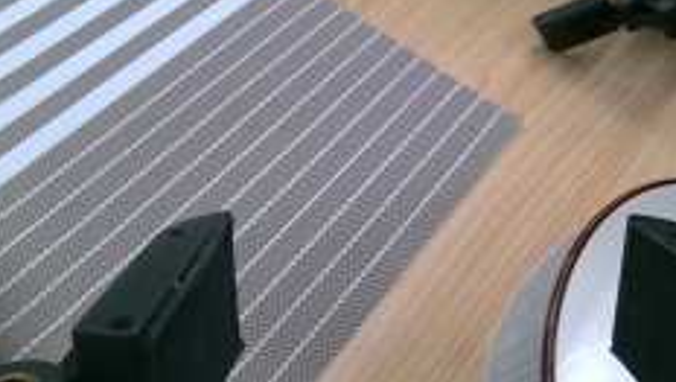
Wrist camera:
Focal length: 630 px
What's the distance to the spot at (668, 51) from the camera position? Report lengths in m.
Approximately 0.349 m
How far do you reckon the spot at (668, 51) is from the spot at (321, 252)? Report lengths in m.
Approximately 0.235 m
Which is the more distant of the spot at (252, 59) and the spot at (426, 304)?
The spot at (252, 59)
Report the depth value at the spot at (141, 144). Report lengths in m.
Approximately 0.283 m
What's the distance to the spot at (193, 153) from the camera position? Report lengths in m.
Approximately 0.283 m
